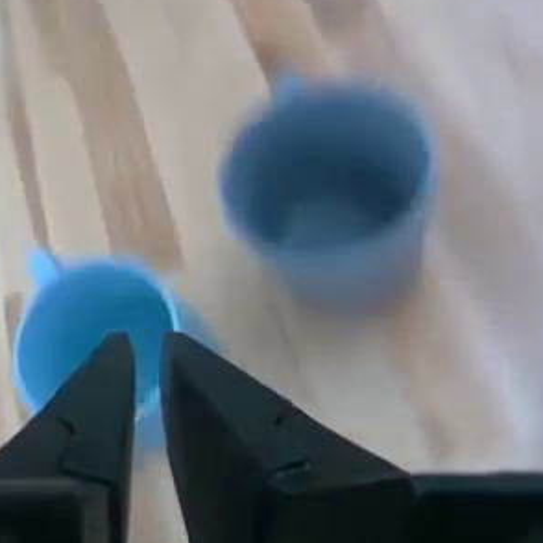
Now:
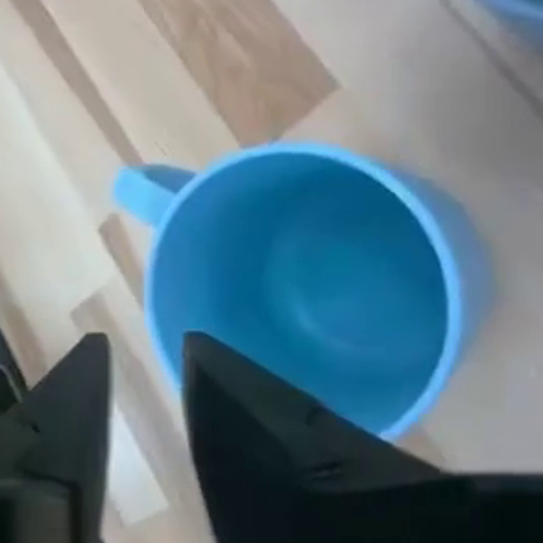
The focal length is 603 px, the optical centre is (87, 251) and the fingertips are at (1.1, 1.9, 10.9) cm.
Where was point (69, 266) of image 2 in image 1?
out of view
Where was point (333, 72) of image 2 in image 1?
[182, 251]
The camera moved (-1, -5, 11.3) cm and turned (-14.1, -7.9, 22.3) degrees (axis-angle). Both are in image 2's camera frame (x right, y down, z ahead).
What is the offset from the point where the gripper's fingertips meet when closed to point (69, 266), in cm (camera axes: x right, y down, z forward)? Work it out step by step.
Match in image 1: out of view, so can't triangulate
Depth by eye ≈ 33.0 cm
Right of the camera = (x − centre x) × depth ÷ focal length = (69 − 87) × 33.0 ÷ 603 = -1.0 cm
Down from the camera = (y − centre y) × depth ÷ focal length = (266 − 251) × 33.0 ÷ 603 = 0.8 cm
Offset = (right, down, depth) − fingertips = (-1.0, 0.8, 33.0) − (1.1, 1.9, 10.9) = (-2.1, -1.1, 22.1) cm
Between the fingers? no
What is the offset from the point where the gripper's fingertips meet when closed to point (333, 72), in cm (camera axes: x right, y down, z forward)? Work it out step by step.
Match in image 1: (182, 251)
Lens distortion: small
With the camera's turn undone = (182, 251) rotated by (14.1, 7.9, -22.3) degrees = (236, 44)
Shift in x = 236 − 333 = -97 px
Pixels from centre = 236 − 87 = 149 px
Depth = (focal length × move right − pixels from centre × move ahead) ÷ shift = (603 × (-1) − 149 × 11.3) ÷ (-97) = (-603 − 1683.7) ÷ (-97) = -2286.7 ÷ (-97) = 23.6 cm
Right of the camera = (x − centre x) × depth ÷ focal length = (333 − 87) × 23.6 ÷ 603 = 9.6 cm
Down from the camera = (y − centre y) × depth ÷ focal length = (72 − 251) × 23.6 ÷ 603 = -7.0 cm
Offset = (right, down, depth) − fingertips = (9.6, -7.0, 23.6) − (1.1, 1.9, 10.9) = (8.5, -8.9, 12.7) cm
Between the fingers? no
